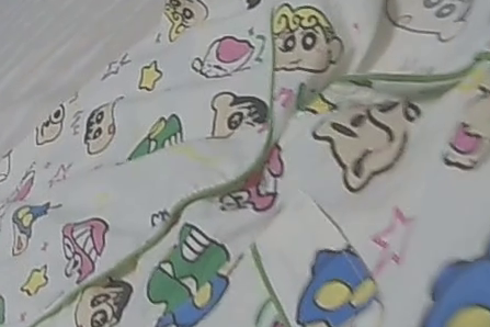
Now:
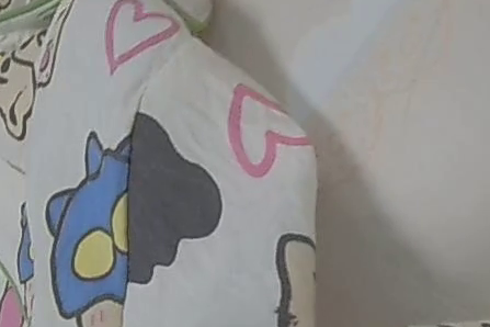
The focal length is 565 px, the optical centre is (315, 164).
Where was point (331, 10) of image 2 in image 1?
out of view
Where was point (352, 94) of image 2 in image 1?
out of view
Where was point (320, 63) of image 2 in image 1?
out of view
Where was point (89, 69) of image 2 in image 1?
out of view
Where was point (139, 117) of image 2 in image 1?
out of view
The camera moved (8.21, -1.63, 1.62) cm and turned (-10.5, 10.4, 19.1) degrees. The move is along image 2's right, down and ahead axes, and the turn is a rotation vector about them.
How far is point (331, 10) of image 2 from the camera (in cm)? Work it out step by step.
In image 1: out of view, so can't triangulate
Depth by eye ≈ 15.2 cm
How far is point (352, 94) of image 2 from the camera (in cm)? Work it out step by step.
In image 1: out of view, so can't triangulate
Depth by eye ≈ 14.2 cm
